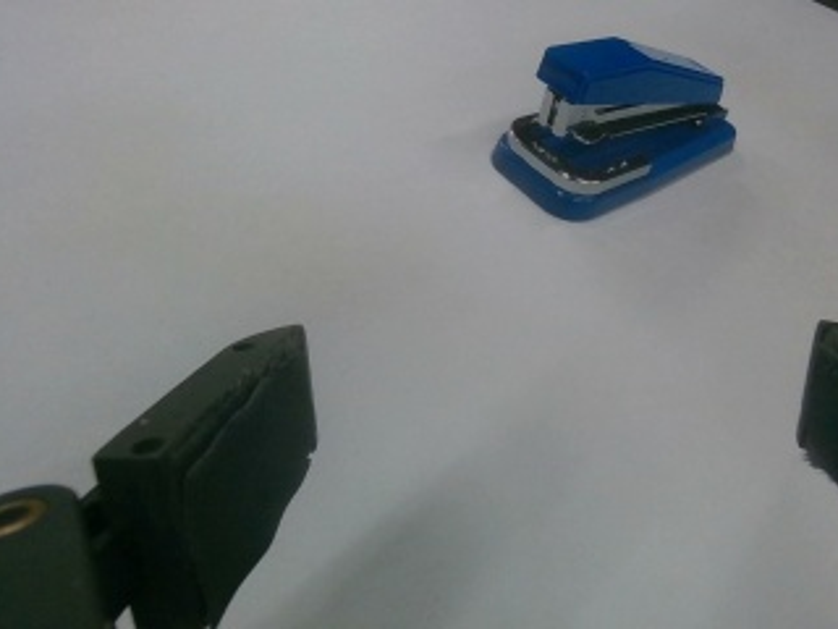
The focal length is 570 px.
Measured along its longest side, the blue stapler at (629, 124) is about 10.2 cm.
The width of the blue stapler at (629, 124) is 6.9 cm.
